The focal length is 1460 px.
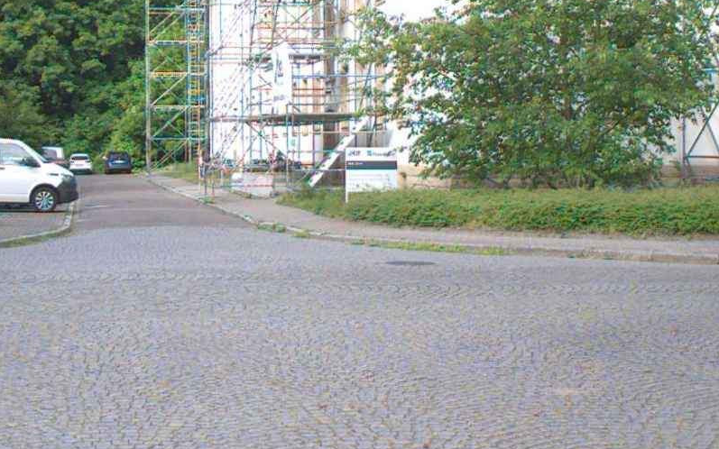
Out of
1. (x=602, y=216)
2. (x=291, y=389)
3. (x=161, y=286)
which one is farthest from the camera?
(x=602, y=216)

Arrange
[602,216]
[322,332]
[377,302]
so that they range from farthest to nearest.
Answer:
1. [602,216]
2. [377,302]
3. [322,332]

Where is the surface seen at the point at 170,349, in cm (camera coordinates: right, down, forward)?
(-147, 93, 1139)

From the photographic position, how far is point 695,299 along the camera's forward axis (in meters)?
15.3

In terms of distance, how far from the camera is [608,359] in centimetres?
1120

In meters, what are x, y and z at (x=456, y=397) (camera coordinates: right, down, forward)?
(0.62, 1.04, 9.32)

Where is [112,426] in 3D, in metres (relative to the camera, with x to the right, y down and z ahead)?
(-1.40, 1.08, 8.23)

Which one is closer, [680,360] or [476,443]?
[476,443]

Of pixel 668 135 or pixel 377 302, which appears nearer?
pixel 377 302

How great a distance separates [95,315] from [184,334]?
1.75 meters

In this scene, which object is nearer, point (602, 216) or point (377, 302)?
point (377, 302)

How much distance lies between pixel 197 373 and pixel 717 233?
52.2 feet

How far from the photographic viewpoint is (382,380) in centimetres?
995

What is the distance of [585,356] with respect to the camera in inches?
448

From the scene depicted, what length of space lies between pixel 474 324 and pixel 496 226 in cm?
1371

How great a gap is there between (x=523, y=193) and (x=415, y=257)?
7208 millimetres

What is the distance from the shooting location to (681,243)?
24.0 metres

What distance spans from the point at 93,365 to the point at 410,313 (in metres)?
4.35

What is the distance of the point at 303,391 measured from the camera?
9.46 meters

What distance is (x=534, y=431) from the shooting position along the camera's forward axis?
8.17 meters

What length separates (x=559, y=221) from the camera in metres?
25.7

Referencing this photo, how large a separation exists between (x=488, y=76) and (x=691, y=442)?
21545 millimetres

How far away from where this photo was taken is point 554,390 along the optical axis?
968 cm
